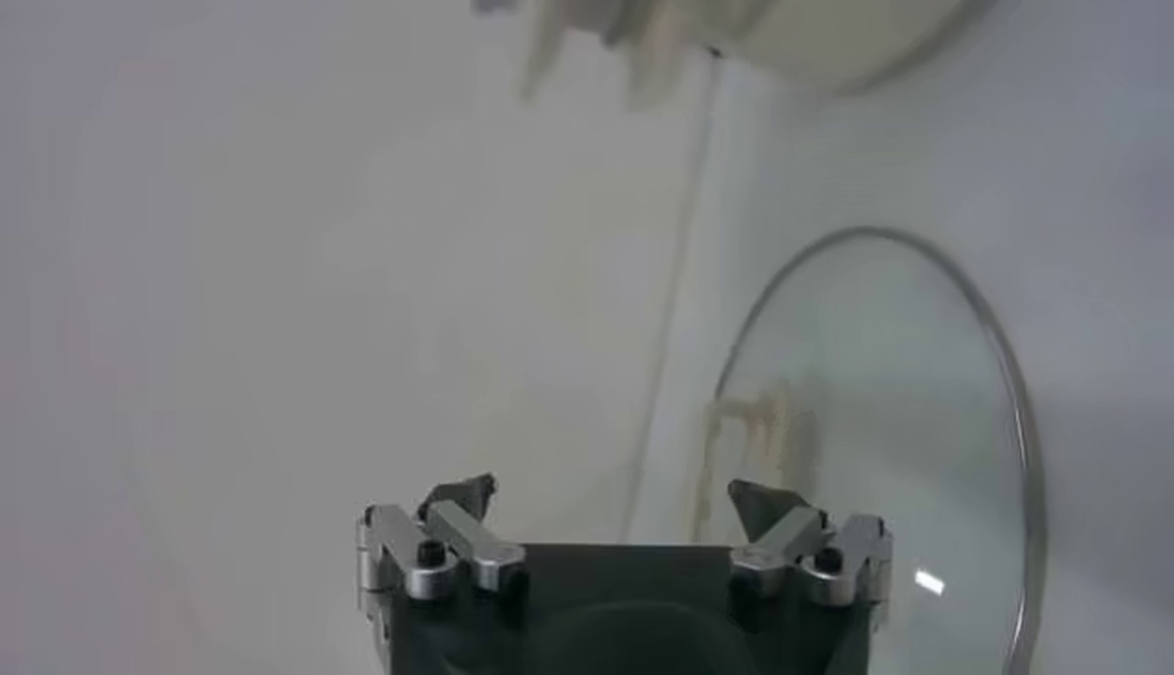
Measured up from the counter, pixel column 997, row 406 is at 0.0 cm.
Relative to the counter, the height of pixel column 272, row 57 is 41.8 cm.
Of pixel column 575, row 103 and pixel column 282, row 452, pixel column 282, row 452 is higher.
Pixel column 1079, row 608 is 0.0 cm above the counter.
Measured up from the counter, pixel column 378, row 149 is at 31.0 cm.
